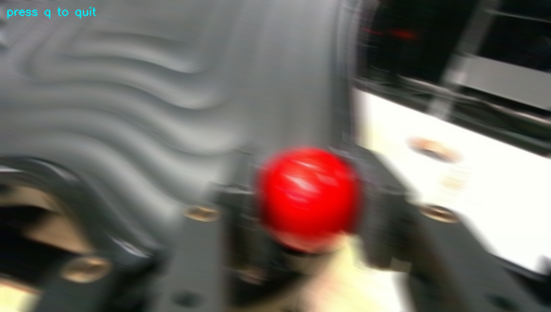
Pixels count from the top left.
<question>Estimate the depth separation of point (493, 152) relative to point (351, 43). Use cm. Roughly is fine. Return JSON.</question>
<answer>{"estimate_cm": 19}</answer>
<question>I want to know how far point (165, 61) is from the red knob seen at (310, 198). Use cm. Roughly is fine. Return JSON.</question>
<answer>{"estimate_cm": 17}</answer>
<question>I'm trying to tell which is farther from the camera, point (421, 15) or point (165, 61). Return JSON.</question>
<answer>{"estimate": "point (421, 15)"}</answer>
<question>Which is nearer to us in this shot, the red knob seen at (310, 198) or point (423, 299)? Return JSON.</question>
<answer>{"estimate": "point (423, 299)"}</answer>
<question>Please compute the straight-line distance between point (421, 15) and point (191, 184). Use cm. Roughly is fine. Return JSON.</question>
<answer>{"estimate_cm": 161}</answer>
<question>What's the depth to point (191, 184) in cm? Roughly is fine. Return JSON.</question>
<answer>{"estimate_cm": 15}</answer>
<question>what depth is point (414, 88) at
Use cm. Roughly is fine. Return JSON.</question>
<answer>{"estimate_cm": 187}</answer>
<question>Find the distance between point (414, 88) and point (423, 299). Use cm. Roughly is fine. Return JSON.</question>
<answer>{"estimate_cm": 208}</answer>
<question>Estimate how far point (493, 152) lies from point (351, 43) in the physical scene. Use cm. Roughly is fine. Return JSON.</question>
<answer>{"estimate_cm": 31}</answer>
